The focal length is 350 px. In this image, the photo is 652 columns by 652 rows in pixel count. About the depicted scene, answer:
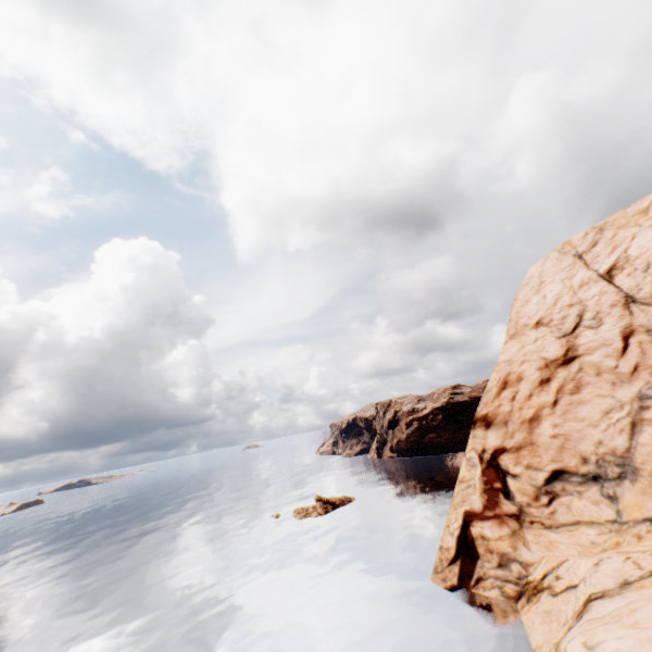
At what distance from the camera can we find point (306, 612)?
26453 mm

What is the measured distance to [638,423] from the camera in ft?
84.1

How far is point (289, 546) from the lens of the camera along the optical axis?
4148 centimetres

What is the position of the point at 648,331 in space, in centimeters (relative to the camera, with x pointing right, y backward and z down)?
(2539, -2768, 49)

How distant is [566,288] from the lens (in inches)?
1387

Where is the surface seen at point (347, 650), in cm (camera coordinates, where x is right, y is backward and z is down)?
(128, -2136, 1982)

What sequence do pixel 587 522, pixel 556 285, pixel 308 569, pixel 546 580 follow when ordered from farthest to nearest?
pixel 556 285 > pixel 308 569 > pixel 587 522 > pixel 546 580

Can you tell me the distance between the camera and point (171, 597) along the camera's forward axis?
3344cm

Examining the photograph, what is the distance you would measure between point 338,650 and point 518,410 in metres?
25.2

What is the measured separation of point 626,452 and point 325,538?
31.7m

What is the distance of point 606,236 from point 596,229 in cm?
203

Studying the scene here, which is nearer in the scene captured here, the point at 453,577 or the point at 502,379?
the point at 453,577

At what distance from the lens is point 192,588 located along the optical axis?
34578 mm

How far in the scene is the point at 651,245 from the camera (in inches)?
1157

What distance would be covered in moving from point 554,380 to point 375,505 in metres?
31.8

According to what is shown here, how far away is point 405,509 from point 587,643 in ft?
126

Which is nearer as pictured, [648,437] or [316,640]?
[316,640]

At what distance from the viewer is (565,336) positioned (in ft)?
111

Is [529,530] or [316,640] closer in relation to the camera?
[316,640]

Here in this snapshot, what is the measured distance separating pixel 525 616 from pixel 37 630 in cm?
4104

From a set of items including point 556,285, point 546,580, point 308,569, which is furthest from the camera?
point 556,285

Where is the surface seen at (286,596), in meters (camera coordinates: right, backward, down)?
(-3.39, -29.58, 22.91)

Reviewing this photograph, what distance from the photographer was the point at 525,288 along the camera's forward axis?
40.1 metres
